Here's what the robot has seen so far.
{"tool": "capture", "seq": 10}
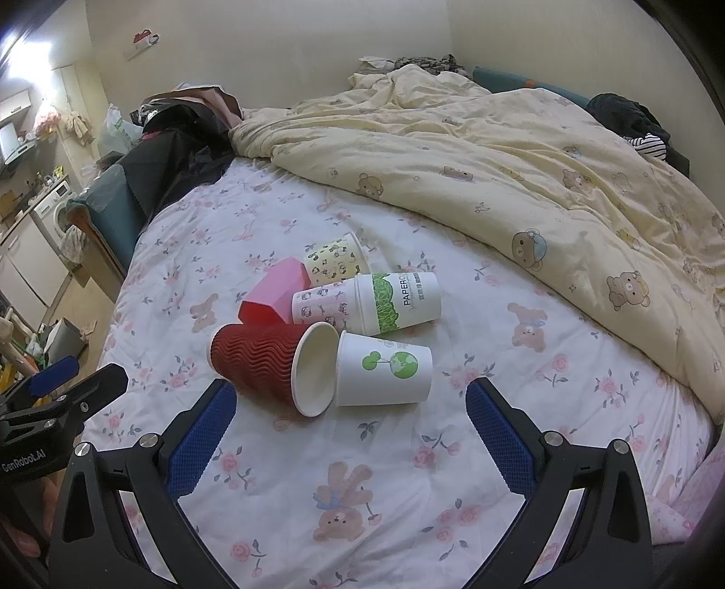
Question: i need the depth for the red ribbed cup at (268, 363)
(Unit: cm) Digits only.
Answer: 22.5

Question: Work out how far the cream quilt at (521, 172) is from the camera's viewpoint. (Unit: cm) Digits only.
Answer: 40.6

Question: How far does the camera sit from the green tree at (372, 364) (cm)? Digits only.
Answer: 22.8

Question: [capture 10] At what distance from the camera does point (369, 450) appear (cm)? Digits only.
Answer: 22.9

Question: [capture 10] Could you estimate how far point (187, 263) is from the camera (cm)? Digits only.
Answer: 45.0

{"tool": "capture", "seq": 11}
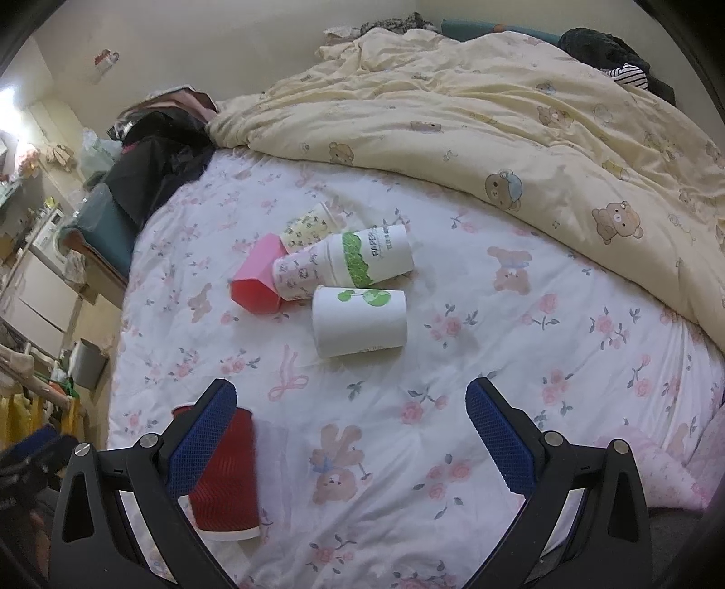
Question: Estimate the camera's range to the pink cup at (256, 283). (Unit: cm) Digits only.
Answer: 30.4

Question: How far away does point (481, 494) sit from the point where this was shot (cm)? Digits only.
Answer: 16.9

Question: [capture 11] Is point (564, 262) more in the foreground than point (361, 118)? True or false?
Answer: true

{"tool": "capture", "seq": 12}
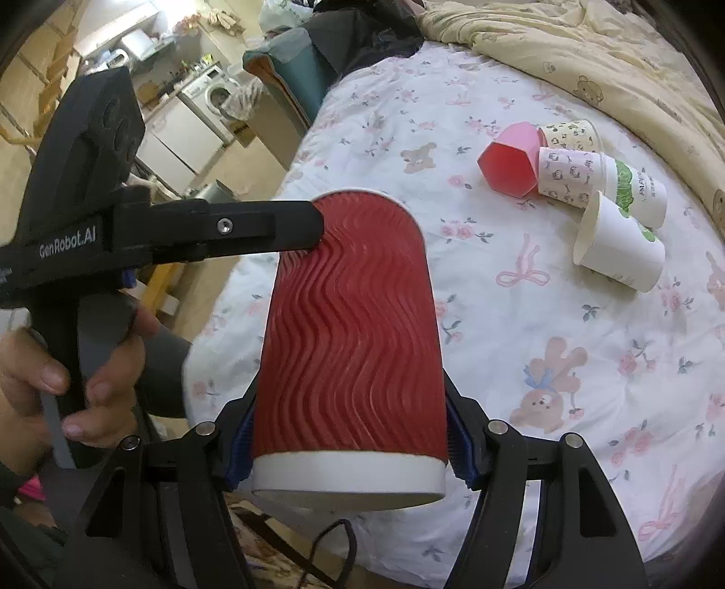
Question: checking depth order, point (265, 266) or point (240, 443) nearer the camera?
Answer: point (240, 443)

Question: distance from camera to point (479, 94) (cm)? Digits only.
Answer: 35.3

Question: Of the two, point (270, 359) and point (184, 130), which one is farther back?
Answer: point (184, 130)

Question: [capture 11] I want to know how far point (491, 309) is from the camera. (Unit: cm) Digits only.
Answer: 25.5

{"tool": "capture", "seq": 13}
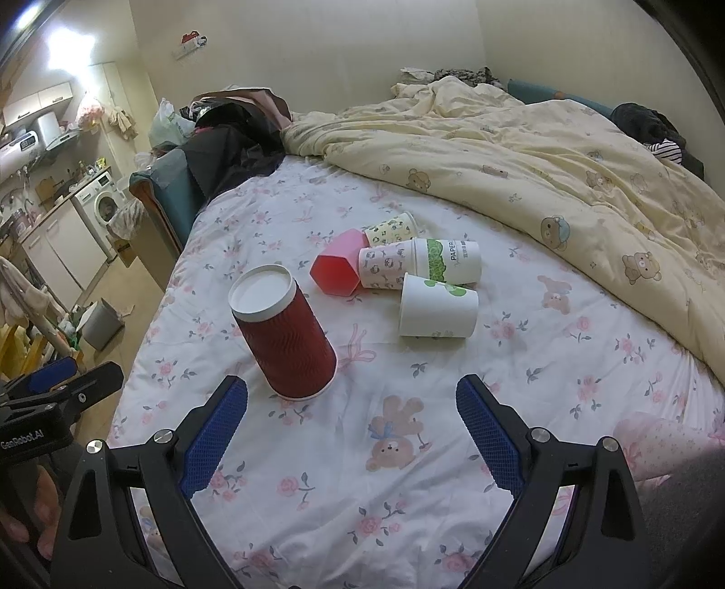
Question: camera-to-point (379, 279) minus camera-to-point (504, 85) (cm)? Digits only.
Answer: -68.0

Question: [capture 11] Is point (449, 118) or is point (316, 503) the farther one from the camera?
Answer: point (449, 118)

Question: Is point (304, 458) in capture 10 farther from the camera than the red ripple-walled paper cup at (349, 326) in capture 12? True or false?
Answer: true

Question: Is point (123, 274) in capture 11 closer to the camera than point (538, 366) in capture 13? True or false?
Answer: false

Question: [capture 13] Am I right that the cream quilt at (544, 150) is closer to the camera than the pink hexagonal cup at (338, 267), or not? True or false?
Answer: false

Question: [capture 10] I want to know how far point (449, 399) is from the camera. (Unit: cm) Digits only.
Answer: 24.9

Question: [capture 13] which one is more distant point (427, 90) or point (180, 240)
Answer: point (427, 90)

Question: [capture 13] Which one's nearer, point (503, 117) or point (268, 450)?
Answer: point (268, 450)

